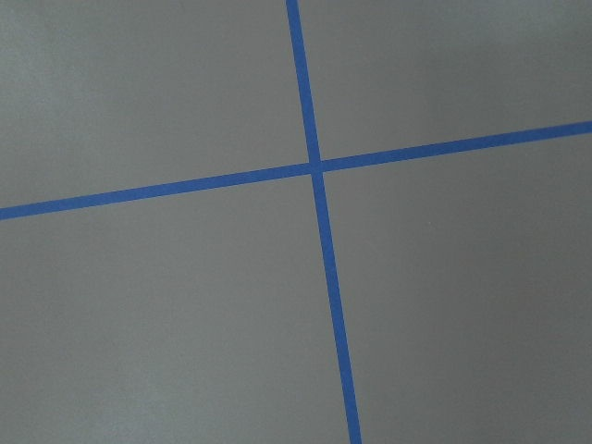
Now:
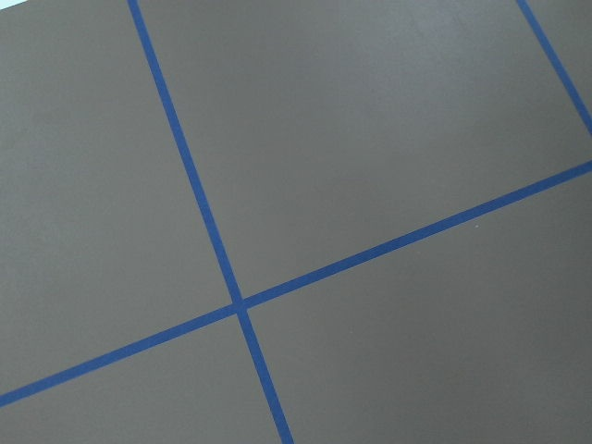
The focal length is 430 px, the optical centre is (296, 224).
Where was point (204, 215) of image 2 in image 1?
[297, 59]
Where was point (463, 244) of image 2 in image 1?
[577, 156]
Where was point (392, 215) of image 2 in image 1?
[507, 106]
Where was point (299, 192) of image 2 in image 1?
[409, 56]
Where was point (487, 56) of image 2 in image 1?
out of view
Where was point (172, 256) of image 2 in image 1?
[254, 97]
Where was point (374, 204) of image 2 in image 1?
[490, 89]
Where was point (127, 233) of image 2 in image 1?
[209, 60]
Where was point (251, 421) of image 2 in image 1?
[304, 284]
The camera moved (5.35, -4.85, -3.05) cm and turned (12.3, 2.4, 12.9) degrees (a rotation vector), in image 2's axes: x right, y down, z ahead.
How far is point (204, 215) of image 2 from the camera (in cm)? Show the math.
In image 1: (297, 59)
Lens distortion: small
Corrected for the turn = (297, 59) rotated by (-12.3, -2.4, -12.9) degrees = (255, 163)
Shift in y = 163 - 215 = -52 px
Pixels from centre = 163 - 224 = -61 px
Depth = (focal length * move down - pixels from centre * move ahead) / shift = (430 * (-4.85) - (-61) * (-3.05)) / (-52) = (-2085.5 - 186.05) / (-52) = -2271.55 / (-52) = 43.7 cm
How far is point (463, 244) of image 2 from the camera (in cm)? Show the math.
In image 1: (577, 156)
Lens distortion: small
Corrected for the turn = (577, 156) rotated by (-12.3, -2.4, -12.9) degrees = (535, 193)
Shift in x = 535 - 463 = 72 px
Pixels from centre = 535 - 296 = 239 px
Depth = (focal length * move right - pixels from centre * move ahead) / shift = (430 * 5.35 - 239 * (-3.05)) / 72 = (2300.5 - (-728.95)) / 72 = 3029.45 / 72 = 42.1 cm
